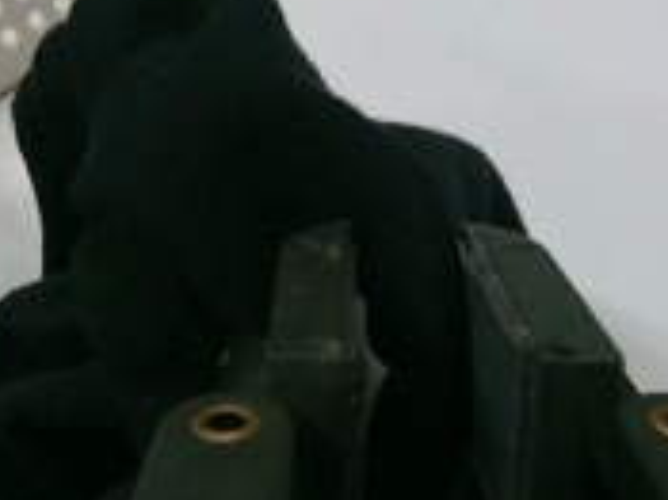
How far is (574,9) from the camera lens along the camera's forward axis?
0.317 metres

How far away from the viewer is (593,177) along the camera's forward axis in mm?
249

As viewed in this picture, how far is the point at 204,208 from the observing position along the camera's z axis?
0.364 feet

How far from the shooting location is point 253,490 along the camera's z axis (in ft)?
0.199

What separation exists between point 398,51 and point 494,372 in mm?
257

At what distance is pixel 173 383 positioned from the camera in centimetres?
11.0

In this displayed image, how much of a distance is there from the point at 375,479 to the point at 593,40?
24.4 cm

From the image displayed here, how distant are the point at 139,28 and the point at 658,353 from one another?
5.54 inches

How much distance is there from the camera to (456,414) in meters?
0.097

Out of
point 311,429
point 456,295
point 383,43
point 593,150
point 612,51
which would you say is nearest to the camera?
point 311,429

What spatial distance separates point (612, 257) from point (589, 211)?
19mm

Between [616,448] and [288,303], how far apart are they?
3.4cm

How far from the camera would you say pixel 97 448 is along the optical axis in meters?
0.118

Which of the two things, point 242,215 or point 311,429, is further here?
point 242,215

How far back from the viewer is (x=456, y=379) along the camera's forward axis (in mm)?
98

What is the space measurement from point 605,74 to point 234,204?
0.209 metres

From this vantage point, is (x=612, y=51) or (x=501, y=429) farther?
(x=612, y=51)

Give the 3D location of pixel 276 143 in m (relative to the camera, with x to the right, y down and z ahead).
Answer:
(-0.008, -0.014, 0.112)

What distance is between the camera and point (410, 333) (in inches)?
3.91

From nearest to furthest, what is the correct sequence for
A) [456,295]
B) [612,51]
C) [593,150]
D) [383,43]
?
1. [456,295]
2. [593,150]
3. [612,51]
4. [383,43]

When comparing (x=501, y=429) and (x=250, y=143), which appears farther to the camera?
(x=250, y=143)

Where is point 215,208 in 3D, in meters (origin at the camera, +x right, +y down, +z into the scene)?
(-0.016, -0.006, 0.111)

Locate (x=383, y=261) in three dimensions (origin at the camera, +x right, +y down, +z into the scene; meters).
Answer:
(0.006, 0.001, 0.106)
